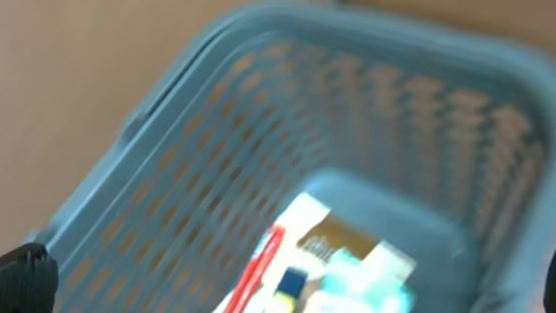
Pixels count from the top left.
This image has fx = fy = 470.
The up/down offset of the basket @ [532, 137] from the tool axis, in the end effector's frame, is 82 mm down.
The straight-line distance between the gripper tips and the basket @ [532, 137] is 266 mm.
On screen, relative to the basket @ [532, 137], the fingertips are lower.
